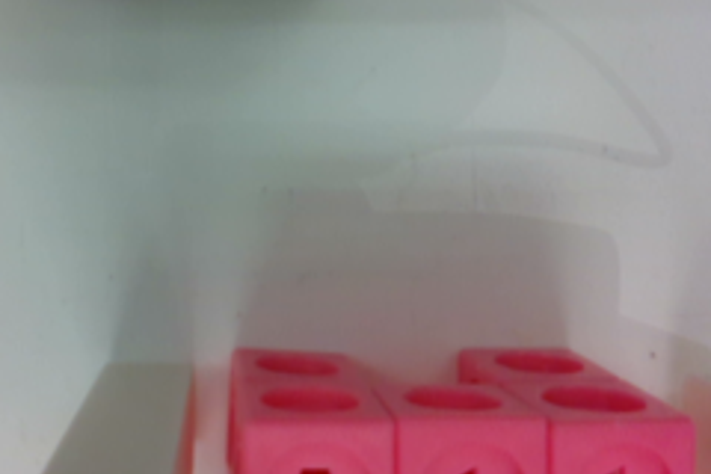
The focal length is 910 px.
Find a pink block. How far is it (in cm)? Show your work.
Location: (469, 442)
Opposite edges: (398, 448), (546, 448)
Span in the image = 546 − 398 = 148 px
True span ≈ 1.9 cm
Depth = focal length × true span ÷ span in the image = 910 × 1.9 ÷ 148 = 11.7 cm
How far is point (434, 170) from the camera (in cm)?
15.4
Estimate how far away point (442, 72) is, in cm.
15.3
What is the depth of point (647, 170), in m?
0.156
